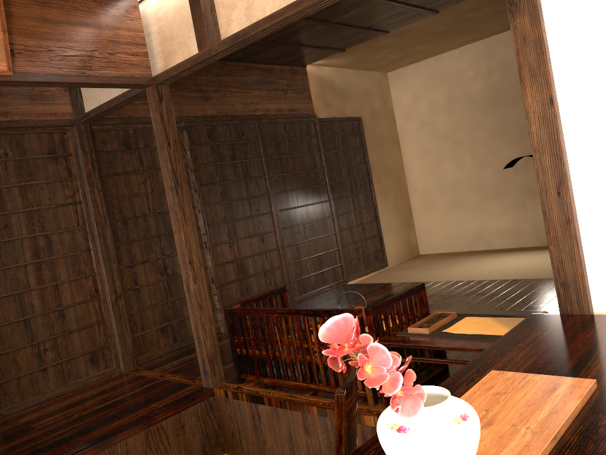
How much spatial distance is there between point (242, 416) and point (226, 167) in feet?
8.71

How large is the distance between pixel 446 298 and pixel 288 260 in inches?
69.7

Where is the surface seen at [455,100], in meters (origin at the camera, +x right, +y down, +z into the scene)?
(2.00, -1.67, 7.12)

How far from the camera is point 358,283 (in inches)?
262

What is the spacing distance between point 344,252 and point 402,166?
188 cm

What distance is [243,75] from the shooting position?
18.4 feet

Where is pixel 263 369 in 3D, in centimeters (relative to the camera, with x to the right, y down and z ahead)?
(-24, 88, 340)

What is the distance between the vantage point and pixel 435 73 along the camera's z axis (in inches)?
285

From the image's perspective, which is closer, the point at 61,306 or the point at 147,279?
the point at 61,306

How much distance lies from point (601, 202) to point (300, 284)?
427 centimetres

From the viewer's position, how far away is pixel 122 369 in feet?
14.4

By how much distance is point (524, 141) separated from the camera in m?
6.63

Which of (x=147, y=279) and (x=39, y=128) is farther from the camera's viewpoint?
(x=147, y=279)

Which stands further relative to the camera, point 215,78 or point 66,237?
point 215,78

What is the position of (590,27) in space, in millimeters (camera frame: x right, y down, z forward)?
(959, -667, 1812)

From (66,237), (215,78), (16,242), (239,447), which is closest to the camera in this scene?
(239,447)

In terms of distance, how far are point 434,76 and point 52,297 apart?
546 cm

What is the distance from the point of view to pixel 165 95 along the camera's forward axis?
3522 millimetres

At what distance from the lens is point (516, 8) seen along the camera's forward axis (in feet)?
6.31

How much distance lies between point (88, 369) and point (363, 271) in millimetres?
3598

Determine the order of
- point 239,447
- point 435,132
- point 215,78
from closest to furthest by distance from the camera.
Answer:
1. point 239,447
2. point 215,78
3. point 435,132

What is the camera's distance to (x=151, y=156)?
481 centimetres

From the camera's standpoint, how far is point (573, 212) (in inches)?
75.5
